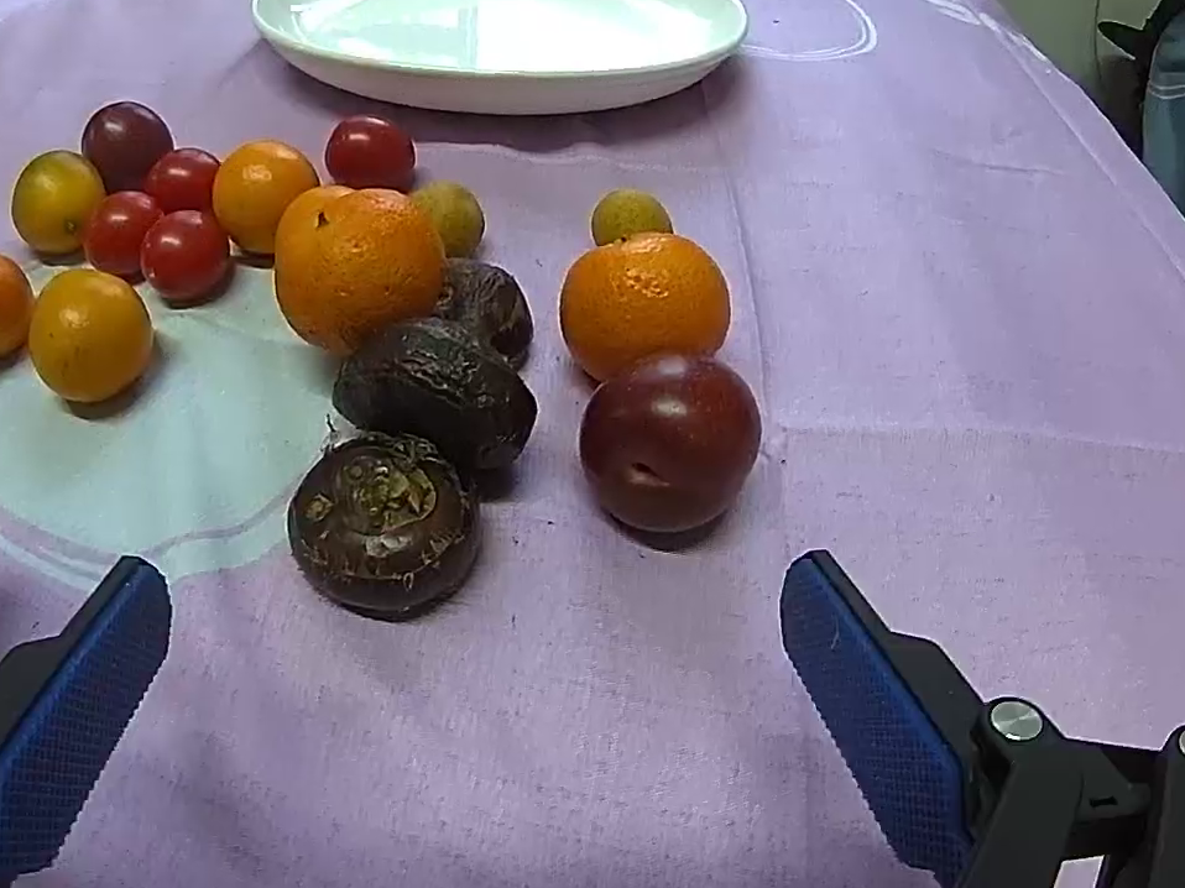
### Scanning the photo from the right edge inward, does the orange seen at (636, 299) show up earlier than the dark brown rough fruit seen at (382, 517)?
Yes.

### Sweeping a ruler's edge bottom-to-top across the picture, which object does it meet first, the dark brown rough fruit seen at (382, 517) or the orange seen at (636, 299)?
The dark brown rough fruit.

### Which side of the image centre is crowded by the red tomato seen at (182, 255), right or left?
Left.

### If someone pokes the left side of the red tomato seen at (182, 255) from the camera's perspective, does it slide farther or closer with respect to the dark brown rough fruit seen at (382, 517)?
Closer.

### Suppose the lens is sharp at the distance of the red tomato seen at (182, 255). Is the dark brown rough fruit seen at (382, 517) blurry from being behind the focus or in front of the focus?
In front of the focus.

